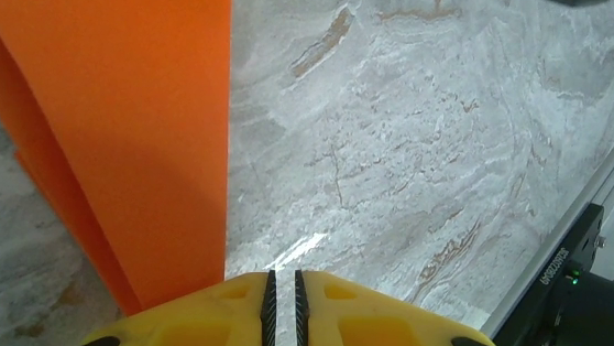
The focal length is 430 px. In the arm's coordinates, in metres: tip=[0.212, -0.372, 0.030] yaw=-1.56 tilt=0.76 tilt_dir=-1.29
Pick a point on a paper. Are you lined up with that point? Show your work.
Paper: at (109, 54)
Going straight down, the gripper lands at: (238, 263)
Gap right in the image ~ -0.027 m
Gap up in the image ~ 0.052 m
Image right, in the arm's axes = (cos(yaw), sin(yaw)) = (cos(-1.56), sin(-1.56)) = (0.011, -1.000)
Image up, in the arm's axes = (-sin(yaw), cos(yaw)) = (1.000, 0.011)
Move = gap right * image right + gap up * image up = -0.027 * (0.011, -1.000) + 0.052 * (1.000, 0.011) = (0.052, 0.028) m
Target = tip + move = (0.212, -0.372) + (0.052, 0.028) = (0.264, -0.344) m
Length of the move = sqrt(0.052**2 + 0.028**2) = 0.059 m
Lined up (within 0.02 m)? 0.059 >= 0.02, so no
